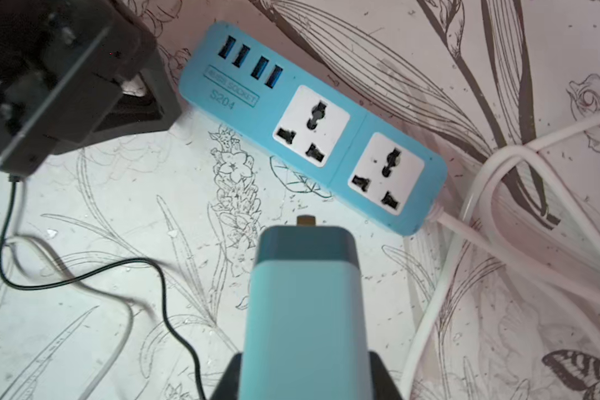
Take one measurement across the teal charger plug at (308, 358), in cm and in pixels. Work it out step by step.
Actual span ~ 2.5 cm
Endpoints: (241, 362), (369, 355)
Span in the image = sqrt((369 - 241)**2 + (362 - 355)**2) = 128 px
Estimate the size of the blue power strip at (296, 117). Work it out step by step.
Actual span ~ 15.6 cm
Endpoints: (194, 53), (432, 204)
Span in the image = sqrt((432 - 194)**2 + (204 - 53)**2) = 282 px
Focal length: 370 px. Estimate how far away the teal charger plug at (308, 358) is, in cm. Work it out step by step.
Distance from the camera = focal length * actual span / span in the image = 370 * 2.5 / 128 = 7.2 cm
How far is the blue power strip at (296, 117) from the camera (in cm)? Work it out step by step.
Distance from the camera = focal length * actual span / span in the image = 370 * 15.6 / 282 = 20.5 cm
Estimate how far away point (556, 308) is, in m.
0.241
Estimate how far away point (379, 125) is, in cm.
21.4
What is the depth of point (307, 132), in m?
0.212
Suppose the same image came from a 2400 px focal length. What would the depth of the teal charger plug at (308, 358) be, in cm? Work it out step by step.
Distance from the camera = focal length * actual span / span in the image = 2400 * 2.5 / 128 = 46.9 cm
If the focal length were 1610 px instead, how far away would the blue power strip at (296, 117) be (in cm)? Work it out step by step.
Distance from the camera = focal length * actual span / span in the image = 1610 * 15.6 / 282 = 89.1 cm
